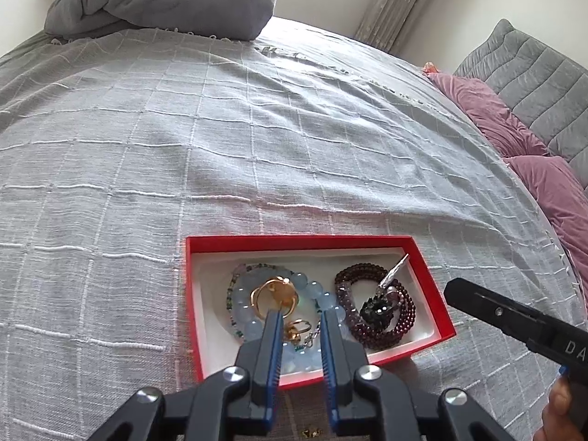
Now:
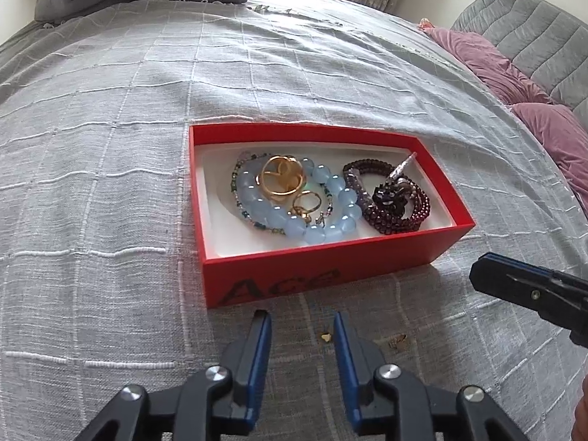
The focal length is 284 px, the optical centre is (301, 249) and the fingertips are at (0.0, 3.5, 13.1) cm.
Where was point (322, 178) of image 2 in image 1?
[314, 295]
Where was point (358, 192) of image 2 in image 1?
[347, 309]
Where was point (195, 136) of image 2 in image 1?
[191, 246]
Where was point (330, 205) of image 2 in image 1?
[319, 323]
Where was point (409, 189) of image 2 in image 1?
[397, 299]
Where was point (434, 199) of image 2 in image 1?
[421, 304]
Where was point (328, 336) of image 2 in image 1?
[308, 432]
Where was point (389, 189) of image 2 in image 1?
[377, 304]
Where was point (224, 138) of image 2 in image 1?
[220, 248]
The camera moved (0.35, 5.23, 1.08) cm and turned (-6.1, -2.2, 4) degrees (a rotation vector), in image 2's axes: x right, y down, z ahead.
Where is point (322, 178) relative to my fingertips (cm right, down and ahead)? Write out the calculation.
In image 1: (314, 295)
Lens distortion: small
Without the rotation = (314, 295) rotated by (6.1, 2.2, -4) degrees = (327, 263)
Shift in y = 263 - 178 = 85 px
Pixels from centre = 263 - 249 = 14 px
Depth = (focal length × move down - pixels from centre × move ahead) / shift = (284 × 5.23 - 14 × 1.08) / 85 = (1485.32 - 15.12) / 85 = 1470.2 / 85 = 17.3 cm
Right of the camera = (x - centre x) × depth / focal length = (322 - 301) × 17.3 / 284 = 1.3 cm
Down from the camera = (y - centre y) × depth / focal length = (178 - 249) × 17.3 / 284 = -4.3 cm
From the fingertips = (right, down, depth) - fingertips = (1.3, -4.3, 17.3) - (0.0, 3.5, 13.1) = (1.3, -7.8, 4.2) cm
Between the fingers? no
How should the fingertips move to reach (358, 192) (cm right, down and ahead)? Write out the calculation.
In image 1: (347, 309)
Lens distortion: small
Without the rotation = (347, 309) rotated by (6.1, 2.2, -4) degrees = (360, 275)
Shift in y = 275 - 192 = 83 px
Pixels from centre = 275 - 249 = 26 px
Depth = (focal length × move down - pixels from centre × move ahead) / shift = (284 × 5.23 - 26 × 1.08) / 83 = (1485.32 - 28.08) / 83 = 1457.24 / 83 = 17.6 cm
Right of the camera ≈ 3.7 cm
Down from the camera ≈ -3.6 cm
From the fingertips = (right, down, depth) - fingertips = (3.7, -3.6, 17.6) - (0.0, 3.5, 13.1) = (3.7, -7.1, 4.5) cm
Between the fingers? no
